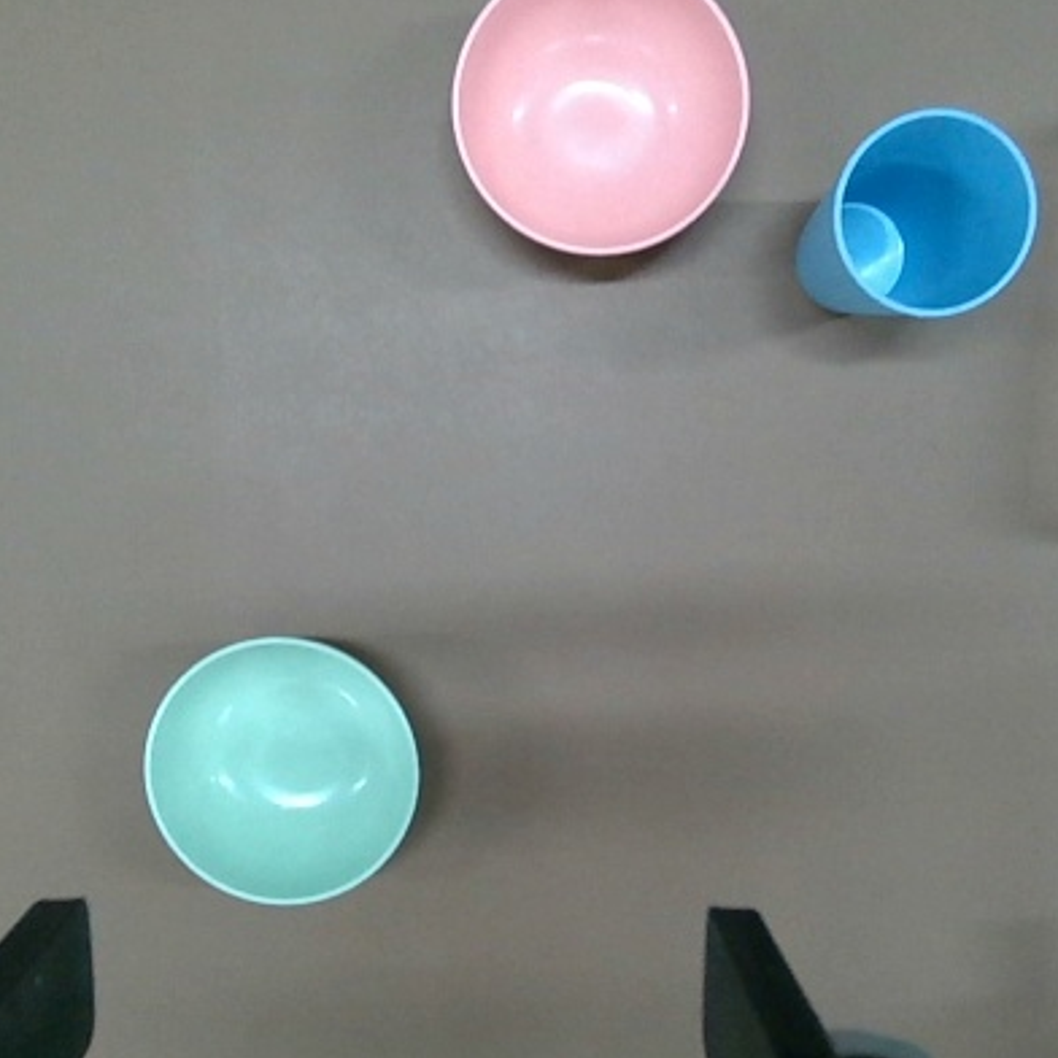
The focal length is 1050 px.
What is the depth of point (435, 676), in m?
0.563
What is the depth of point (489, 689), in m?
0.562
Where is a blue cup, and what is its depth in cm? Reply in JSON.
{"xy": [932, 217], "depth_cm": 49.9}
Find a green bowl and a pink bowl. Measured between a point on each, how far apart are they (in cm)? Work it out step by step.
Green bowl: at (282, 770), depth ~ 55.8 cm
Pink bowl: at (597, 95), depth ~ 51.8 cm
Offset in the image plane ~ 38.1 cm
Depth offset = 55.8 - 51.8 = 4.0 cm
Total distance = sqrt(offset in the image plane**2 + depth offset**2) = sqrt(38.1**2 + 4.0**2) = 38.3 cm
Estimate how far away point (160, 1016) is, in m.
0.584
